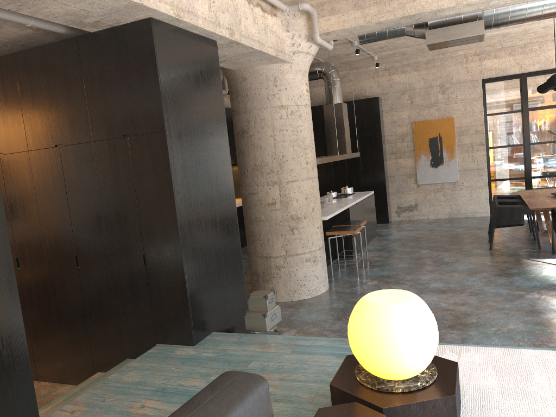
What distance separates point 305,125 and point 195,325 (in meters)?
3.26

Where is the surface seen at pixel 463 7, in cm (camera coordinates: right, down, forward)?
(209, -226, 543)

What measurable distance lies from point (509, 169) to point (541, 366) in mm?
9123

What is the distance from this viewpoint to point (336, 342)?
11.9 ft

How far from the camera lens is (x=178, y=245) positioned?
12.4ft

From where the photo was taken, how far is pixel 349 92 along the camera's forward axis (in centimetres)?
1193

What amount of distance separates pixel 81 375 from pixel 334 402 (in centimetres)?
288

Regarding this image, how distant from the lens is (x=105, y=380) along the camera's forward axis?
3.41 m

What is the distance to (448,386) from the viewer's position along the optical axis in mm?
2344

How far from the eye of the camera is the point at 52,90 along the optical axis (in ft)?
13.3

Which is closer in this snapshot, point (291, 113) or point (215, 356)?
point (215, 356)

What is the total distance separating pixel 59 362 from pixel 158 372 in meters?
1.59

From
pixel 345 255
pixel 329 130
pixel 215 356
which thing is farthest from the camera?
pixel 329 130

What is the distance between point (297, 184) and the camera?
618 cm

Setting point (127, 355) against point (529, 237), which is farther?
point (529, 237)

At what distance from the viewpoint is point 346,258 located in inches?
297

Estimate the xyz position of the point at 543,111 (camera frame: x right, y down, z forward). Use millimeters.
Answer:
(5863, -2138, 10622)

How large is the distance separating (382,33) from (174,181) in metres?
4.08

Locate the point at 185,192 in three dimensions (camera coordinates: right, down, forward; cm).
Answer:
(-74, -13, 389)

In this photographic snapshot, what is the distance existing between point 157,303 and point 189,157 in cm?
123

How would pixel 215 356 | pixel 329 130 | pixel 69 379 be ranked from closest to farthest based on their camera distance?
pixel 215 356 → pixel 69 379 → pixel 329 130

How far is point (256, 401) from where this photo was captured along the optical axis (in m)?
1.60

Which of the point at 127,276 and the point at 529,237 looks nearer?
the point at 127,276
